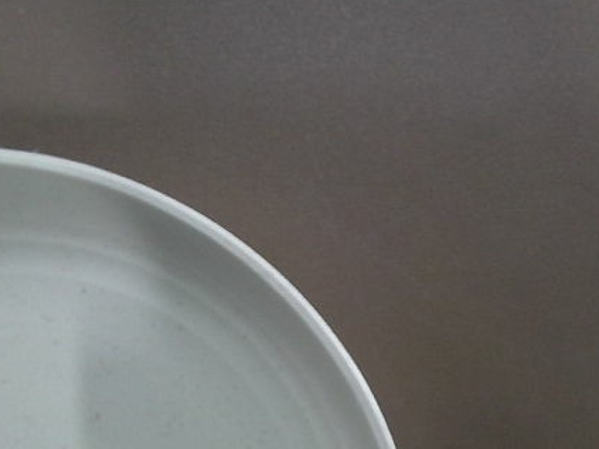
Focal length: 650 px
> Need depth of pixel (x=160, y=199) from the camera. Measure in metres. Just the number.
0.156
> Compute the depth of pixel (x=258, y=201) in camera coordinates. Measure in metres. Just the number.
0.167
> depth of pixel (x=61, y=149)
Measure in metres. Just the number.
0.170
> What's the distance to pixel (x=281, y=388) from the camera position in metres? Just the number.
0.160
